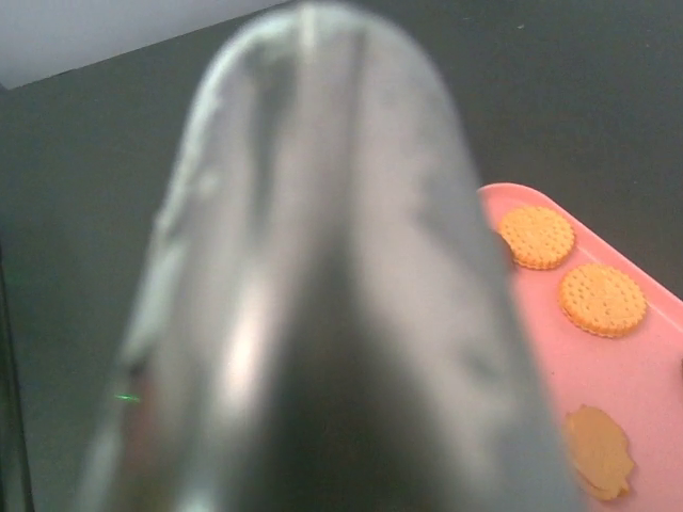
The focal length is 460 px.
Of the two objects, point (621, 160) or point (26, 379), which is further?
point (621, 160)

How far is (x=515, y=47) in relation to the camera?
0.463m

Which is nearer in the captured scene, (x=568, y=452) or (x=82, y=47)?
(x=568, y=452)

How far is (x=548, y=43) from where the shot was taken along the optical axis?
1.532 feet

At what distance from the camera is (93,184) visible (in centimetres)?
36.3

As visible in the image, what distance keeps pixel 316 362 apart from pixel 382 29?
1.284 feet

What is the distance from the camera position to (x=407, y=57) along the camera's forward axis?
0.455m

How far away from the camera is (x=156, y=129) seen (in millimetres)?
402

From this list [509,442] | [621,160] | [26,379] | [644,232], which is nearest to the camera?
[509,442]

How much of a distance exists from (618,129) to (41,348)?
457 millimetres

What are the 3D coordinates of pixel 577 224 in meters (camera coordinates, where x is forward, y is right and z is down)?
(0.311, 0.155, -0.021)

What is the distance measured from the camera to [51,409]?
25.5cm

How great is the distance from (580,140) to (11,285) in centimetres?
44.1

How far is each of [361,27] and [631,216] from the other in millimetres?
324

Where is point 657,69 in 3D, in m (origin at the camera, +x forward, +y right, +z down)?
(0.435, 0.289, -0.170)

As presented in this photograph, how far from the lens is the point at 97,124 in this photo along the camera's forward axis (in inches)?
16.16

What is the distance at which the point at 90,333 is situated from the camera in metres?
0.283

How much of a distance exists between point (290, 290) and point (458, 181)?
165 millimetres

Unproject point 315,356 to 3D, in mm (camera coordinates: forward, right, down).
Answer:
(231, -13, 50)

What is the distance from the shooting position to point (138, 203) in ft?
1.144

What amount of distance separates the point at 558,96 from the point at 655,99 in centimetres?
8.0

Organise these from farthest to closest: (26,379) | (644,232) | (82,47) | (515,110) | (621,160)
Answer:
(82,47), (515,110), (621,160), (644,232), (26,379)

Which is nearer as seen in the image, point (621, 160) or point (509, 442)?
point (509, 442)
